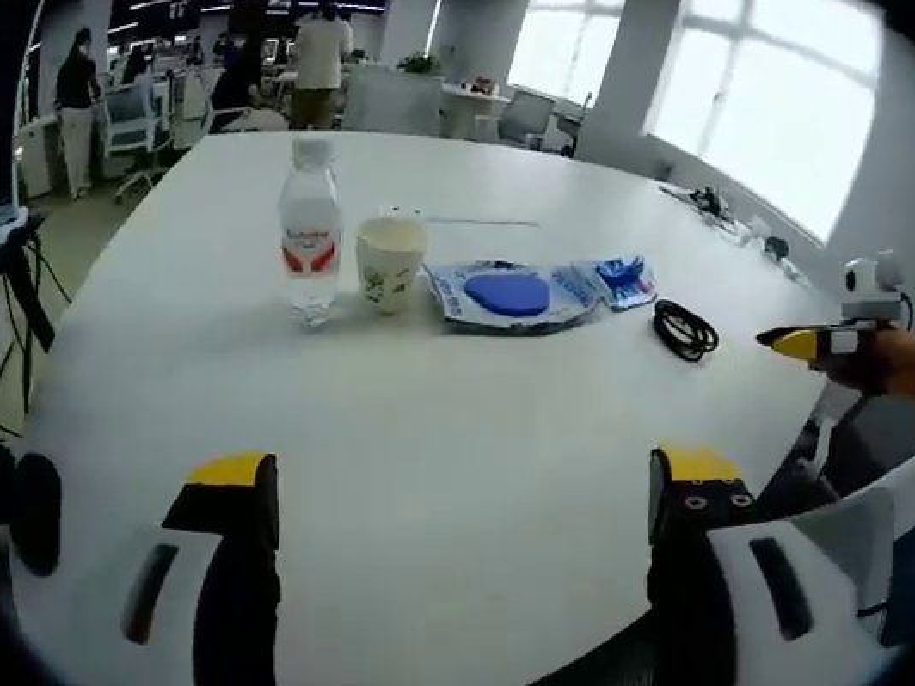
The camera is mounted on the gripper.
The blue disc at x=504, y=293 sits 43 cm from the camera.
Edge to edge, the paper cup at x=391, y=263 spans 6 cm.
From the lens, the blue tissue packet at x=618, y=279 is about 51 cm away.
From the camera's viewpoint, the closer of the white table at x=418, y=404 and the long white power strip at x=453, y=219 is the white table.
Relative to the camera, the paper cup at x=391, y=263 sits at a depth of 33 cm.
